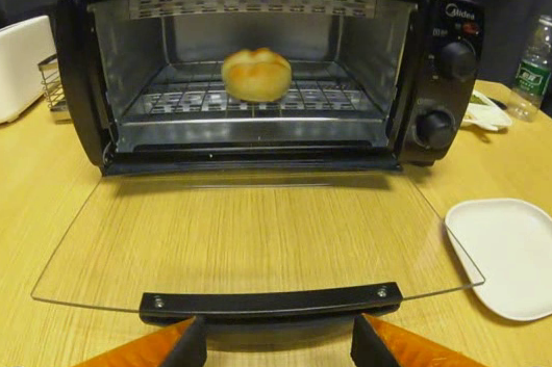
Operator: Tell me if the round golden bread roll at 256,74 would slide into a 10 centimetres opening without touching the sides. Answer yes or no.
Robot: Yes
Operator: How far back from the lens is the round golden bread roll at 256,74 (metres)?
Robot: 0.284 metres
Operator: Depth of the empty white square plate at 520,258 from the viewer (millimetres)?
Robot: 211 millimetres
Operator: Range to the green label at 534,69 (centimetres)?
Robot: 37.4 centimetres
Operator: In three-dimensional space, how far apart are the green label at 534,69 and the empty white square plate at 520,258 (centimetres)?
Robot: 36.7 centimetres
